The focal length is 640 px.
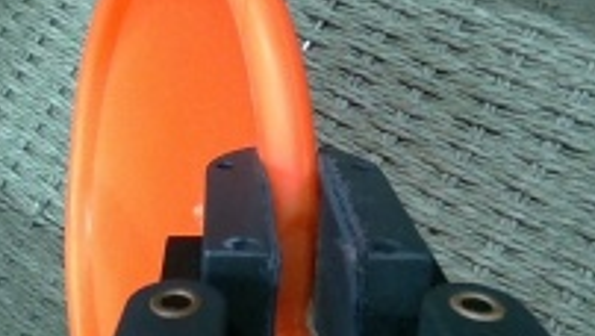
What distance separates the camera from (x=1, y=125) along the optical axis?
0.298 metres

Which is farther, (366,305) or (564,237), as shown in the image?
(564,237)

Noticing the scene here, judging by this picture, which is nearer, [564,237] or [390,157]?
[564,237]

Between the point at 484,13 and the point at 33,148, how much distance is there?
0.675 feet

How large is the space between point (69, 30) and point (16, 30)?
3.2 centimetres

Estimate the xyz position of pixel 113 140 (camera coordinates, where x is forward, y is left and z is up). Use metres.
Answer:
(0.226, 0.067, 0.010)

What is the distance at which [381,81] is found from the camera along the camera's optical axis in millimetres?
259

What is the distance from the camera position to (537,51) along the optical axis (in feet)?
0.809

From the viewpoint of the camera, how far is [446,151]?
0.244 meters

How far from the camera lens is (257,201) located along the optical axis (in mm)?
88

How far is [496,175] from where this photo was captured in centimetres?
23.7

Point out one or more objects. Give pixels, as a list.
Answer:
- orange plastic plate (181,140)

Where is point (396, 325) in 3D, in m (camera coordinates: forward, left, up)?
(0.078, -0.011, -0.019)

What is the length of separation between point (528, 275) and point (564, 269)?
0.036 ft

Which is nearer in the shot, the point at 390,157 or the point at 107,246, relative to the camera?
the point at 107,246

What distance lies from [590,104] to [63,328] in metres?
0.220

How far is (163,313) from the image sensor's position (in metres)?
0.069

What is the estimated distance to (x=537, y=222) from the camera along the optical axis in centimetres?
23.0
